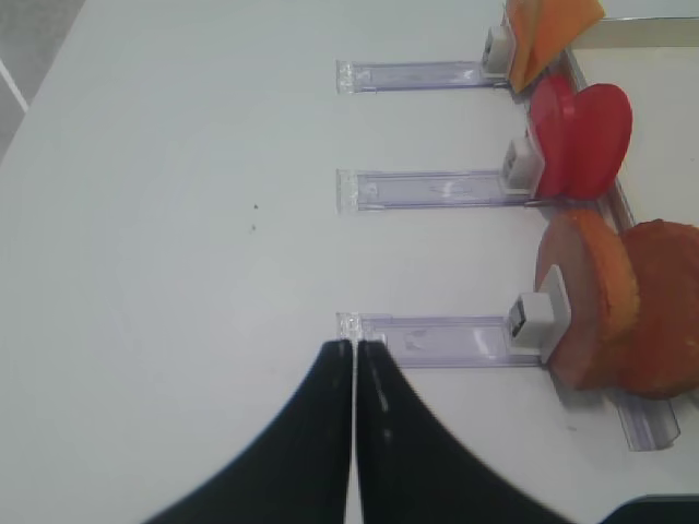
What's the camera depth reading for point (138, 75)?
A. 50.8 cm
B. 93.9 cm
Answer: A.
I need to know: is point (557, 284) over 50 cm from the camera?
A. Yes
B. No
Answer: B.
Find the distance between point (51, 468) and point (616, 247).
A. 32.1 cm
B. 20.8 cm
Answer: A.
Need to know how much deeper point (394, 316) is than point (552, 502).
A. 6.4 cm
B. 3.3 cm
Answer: A.
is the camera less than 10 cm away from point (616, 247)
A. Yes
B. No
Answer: B.
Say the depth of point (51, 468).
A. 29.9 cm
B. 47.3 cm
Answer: A.
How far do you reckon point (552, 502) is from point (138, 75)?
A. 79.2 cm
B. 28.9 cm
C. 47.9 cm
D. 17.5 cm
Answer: C.
